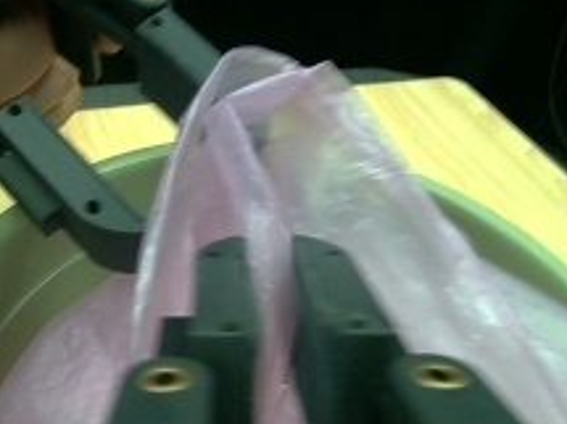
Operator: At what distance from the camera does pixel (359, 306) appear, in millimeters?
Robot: Close to 82 mm.
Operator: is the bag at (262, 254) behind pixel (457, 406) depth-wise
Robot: yes
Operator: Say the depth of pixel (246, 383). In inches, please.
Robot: Roughly 2.9 in.
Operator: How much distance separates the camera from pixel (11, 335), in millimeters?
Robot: Pixel (11, 335) sits about 178 mm away.
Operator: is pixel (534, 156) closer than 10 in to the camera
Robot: no
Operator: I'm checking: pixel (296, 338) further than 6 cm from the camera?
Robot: yes
